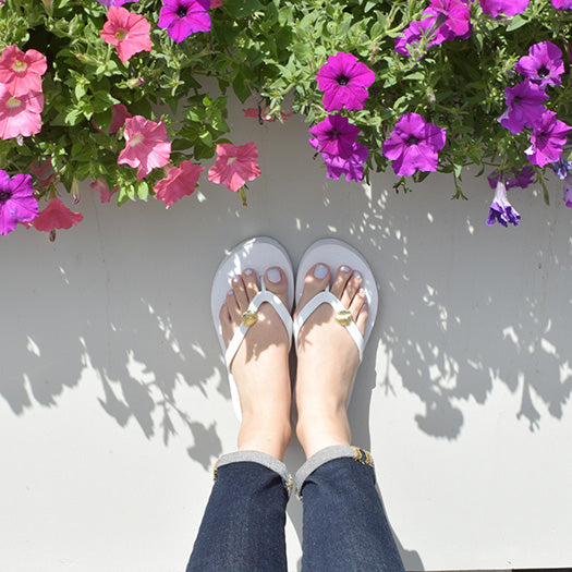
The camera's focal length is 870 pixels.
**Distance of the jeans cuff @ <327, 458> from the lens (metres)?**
0.925

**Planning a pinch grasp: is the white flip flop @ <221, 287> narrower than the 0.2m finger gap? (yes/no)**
Yes

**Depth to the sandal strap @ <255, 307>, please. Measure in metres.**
1.020

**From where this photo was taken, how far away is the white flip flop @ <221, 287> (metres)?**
1.020

